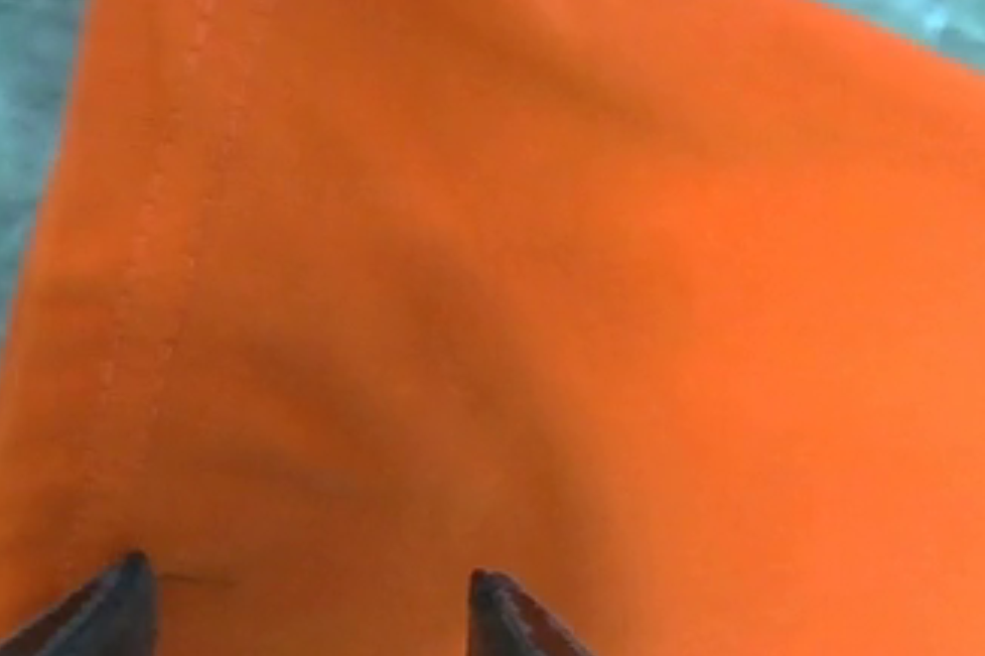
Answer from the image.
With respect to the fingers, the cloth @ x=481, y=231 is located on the right.
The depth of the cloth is 15 cm.
